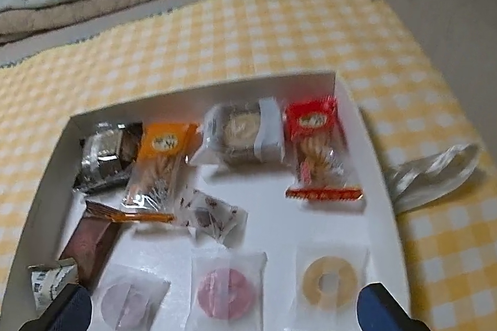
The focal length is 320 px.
### Is the pink snack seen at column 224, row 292 narrow enough to fit between fingers that open to 2.6 centimetres? True or false?
false

### With respect to the picture, does the pink snack head down or up to reach the white box seen at column 279, row 224?
up

